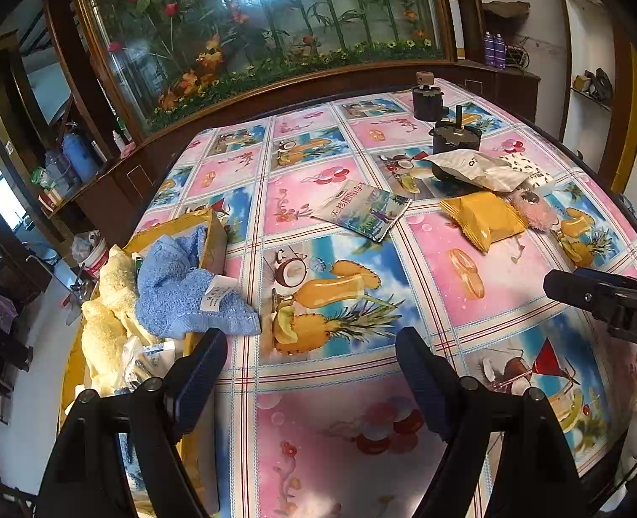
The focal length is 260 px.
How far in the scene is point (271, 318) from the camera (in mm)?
212

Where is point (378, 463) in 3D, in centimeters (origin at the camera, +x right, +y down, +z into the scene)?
(3.8, 12.7, 12.2)

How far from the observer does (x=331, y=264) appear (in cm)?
23.6

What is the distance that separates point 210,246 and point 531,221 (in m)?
0.32

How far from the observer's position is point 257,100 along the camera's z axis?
42.93 inches

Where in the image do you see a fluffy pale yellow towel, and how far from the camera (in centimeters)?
(104, 312), 19.7 centimeters

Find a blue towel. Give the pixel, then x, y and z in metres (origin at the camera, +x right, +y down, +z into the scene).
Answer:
[176,291], at (-0.107, 0.025, 0.174)

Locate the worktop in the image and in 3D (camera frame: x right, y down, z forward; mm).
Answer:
(335,423), at (12, 108, 146)

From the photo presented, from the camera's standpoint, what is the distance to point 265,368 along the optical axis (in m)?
0.18

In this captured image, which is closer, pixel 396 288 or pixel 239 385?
pixel 239 385

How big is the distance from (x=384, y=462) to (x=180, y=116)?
5.030 feet

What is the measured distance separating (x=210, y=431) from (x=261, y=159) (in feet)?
1.33

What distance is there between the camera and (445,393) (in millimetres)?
67

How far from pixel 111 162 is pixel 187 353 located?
1585 millimetres

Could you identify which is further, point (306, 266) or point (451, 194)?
point (451, 194)

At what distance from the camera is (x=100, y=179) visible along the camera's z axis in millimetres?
1040

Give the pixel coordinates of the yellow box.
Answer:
(214, 237)

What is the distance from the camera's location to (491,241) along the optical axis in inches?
7.98

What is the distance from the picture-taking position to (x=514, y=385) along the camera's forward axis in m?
0.13

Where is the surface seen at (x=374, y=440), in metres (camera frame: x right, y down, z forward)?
(0.036, 0.114, 0.133)

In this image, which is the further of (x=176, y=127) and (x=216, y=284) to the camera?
(x=176, y=127)
